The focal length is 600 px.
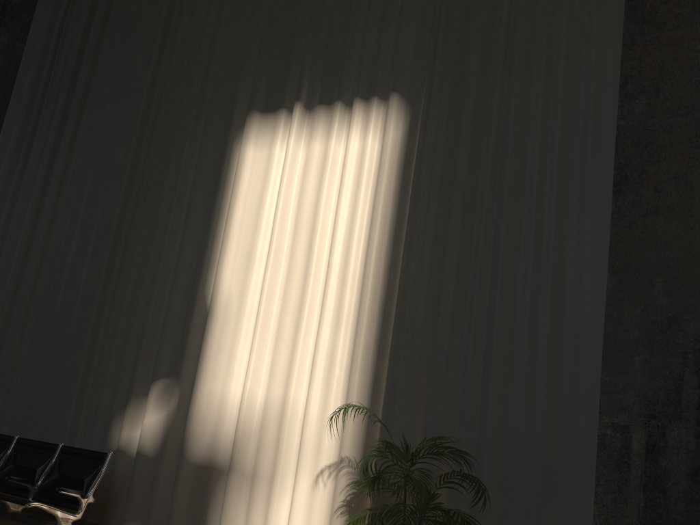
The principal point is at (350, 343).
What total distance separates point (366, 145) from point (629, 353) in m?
2.94

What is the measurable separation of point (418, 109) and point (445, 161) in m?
0.64

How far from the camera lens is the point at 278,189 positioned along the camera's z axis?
5991mm

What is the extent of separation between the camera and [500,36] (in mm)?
5290

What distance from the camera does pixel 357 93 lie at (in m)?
5.77

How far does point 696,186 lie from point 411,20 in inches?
119

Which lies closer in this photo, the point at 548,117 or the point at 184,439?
the point at 548,117

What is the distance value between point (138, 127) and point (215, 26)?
56.9 inches

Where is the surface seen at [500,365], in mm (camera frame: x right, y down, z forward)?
(1164, 167, 4638)

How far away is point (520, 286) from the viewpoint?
15.3ft

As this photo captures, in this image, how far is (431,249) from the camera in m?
5.11

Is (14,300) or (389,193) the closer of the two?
(389,193)

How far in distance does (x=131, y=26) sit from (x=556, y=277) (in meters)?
6.21

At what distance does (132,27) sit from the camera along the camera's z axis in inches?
294

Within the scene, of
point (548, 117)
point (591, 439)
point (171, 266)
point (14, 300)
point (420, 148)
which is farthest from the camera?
point (14, 300)

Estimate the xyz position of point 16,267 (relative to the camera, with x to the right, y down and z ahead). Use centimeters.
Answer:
(-404, -92, 726)

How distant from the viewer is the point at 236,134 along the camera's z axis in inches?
250

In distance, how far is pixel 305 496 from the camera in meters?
5.04

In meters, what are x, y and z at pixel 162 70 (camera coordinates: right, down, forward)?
(-2.19, -3.18, 7.01)

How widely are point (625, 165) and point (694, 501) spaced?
2.57 metres

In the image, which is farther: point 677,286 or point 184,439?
point 184,439

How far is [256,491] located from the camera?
17.2 ft

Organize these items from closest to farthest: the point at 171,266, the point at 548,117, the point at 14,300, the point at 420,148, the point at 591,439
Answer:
the point at 591,439, the point at 548,117, the point at 420,148, the point at 171,266, the point at 14,300
